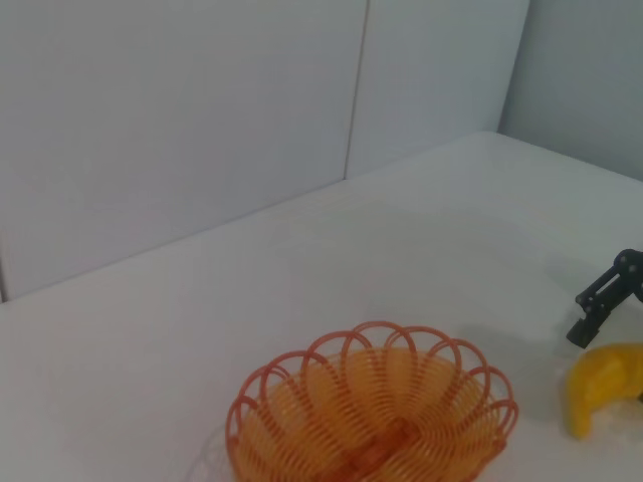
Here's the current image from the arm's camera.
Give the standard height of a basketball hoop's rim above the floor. 10 feet, about 3.05 metres
Between the spot at pixel [379, 162] and the point at [201, 121], what's the distance? Approximately 0.294 meters.
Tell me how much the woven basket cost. I can't tell what the basket cost from a photo.
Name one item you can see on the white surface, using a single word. Basket
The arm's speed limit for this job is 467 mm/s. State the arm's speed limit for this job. The arm's speed limit for this job is 467 mm/s.
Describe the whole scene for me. An orange woven basket with a looped rim sits on a white surface, with a curved yellow object to its right. A black gripper or mechanical part reaches in from the right edge. Plain pale walls or panels stand behind the surface.
